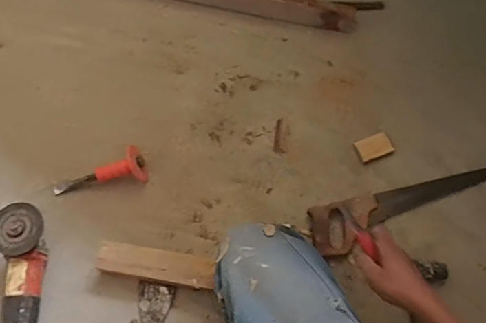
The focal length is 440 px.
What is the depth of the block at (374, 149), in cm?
96.1
